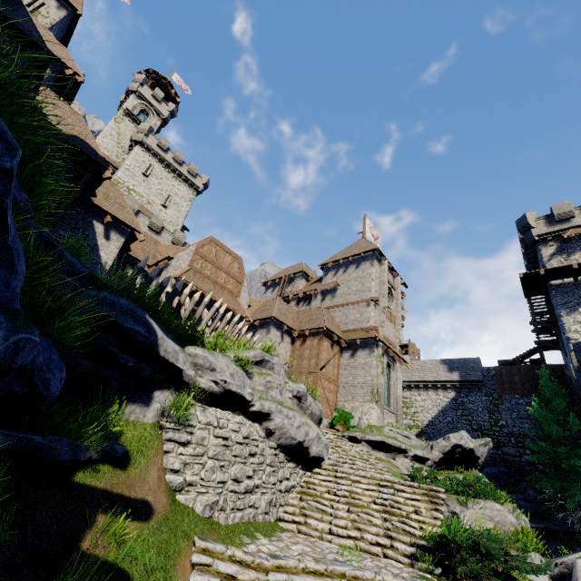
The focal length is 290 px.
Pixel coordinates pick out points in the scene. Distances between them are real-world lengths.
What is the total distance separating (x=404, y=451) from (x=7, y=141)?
74.9 feet

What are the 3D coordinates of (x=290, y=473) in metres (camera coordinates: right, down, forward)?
(-0.02, 6.87, 10.91)

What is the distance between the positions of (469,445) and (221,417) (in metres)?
20.9

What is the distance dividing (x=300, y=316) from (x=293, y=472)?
55.8ft

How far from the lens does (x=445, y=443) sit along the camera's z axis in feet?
67.8

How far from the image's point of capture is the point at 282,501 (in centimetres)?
1012

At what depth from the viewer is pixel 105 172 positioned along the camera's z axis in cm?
1231

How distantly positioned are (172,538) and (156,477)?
121 centimetres

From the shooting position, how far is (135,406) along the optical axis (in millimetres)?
6793

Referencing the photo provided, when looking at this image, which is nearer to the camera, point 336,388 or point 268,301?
point 336,388

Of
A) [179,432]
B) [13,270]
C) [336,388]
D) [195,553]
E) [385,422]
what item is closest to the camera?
[13,270]

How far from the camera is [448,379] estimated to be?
33.5m

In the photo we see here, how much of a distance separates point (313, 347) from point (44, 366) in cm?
2043

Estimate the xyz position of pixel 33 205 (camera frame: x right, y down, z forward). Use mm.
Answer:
(-3703, -1221, 4180)

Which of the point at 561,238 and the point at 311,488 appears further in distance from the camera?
the point at 561,238

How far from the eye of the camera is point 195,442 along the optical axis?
297 inches

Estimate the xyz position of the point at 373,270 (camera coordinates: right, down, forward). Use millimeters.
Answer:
(7841, -1842, 27422)

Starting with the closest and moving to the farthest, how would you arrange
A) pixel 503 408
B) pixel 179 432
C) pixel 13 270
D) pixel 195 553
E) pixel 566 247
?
pixel 13 270 → pixel 195 553 → pixel 179 432 → pixel 566 247 → pixel 503 408

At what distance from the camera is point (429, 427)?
32.8 m

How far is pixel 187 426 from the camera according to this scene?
7.55 metres

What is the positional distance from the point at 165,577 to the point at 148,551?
1.79 ft

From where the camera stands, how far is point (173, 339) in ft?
25.4

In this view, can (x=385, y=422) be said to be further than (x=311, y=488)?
Yes
